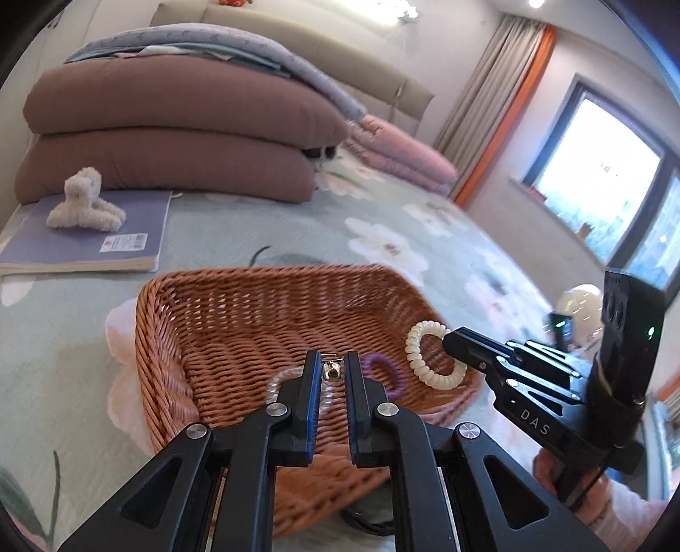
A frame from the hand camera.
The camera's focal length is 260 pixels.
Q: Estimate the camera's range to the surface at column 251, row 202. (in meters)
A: 0.433 m.
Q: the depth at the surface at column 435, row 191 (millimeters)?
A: 1314 mm.
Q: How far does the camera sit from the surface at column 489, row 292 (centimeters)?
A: 61.1 cm.
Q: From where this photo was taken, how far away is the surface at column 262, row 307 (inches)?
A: 9.2 in.
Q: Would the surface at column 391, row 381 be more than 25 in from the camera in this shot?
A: Nope.
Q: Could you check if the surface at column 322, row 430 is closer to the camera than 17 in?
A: Yep.
